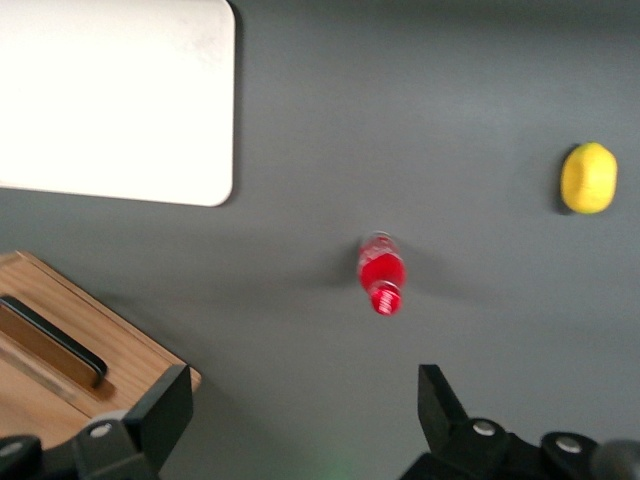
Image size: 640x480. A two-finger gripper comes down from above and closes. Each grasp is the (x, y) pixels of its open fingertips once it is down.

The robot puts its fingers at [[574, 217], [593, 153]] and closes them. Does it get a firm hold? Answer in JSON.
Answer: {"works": false, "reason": "finger_hits_object"}

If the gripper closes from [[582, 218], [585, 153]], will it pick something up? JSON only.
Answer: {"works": false, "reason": "finger_hits_object"}

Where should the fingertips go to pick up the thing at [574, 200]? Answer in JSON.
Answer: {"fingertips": [[555, 182], [618, 166]]}

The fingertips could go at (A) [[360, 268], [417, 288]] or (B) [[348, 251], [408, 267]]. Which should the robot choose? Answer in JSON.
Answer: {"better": "A", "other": "misses"}

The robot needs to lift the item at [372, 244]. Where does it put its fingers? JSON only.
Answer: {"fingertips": [[357, 288], [408, 280]]}

